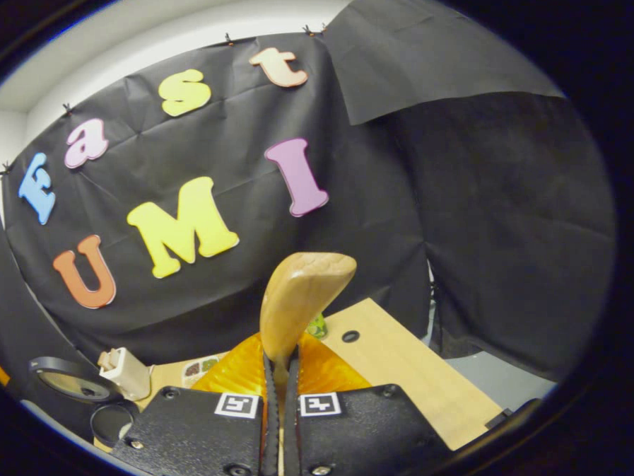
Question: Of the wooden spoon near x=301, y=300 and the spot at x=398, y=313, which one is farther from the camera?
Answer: the spot at x=398, y=313

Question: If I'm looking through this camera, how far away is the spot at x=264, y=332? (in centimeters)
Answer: 10.0 cm

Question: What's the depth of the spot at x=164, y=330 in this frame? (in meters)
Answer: 0.680 m

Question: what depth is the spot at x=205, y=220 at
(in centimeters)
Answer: 73.5 cm

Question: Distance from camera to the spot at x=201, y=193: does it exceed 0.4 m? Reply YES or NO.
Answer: YES

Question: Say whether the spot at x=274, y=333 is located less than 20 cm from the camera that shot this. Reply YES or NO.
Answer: YES

